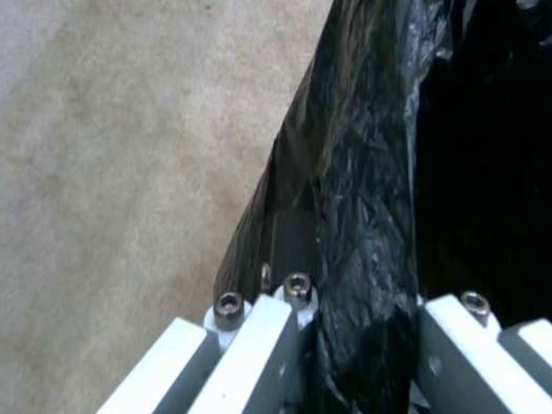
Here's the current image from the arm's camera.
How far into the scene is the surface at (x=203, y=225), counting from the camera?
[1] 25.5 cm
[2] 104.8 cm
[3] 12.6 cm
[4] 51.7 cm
4
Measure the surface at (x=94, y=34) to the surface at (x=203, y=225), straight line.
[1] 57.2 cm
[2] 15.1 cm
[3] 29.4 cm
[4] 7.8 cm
3
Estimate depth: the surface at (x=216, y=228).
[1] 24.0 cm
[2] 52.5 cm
2
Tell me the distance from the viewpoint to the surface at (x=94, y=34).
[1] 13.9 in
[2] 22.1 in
2
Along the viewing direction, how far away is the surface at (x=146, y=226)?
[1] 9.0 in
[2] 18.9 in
2
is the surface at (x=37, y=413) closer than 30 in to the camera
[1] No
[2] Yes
2
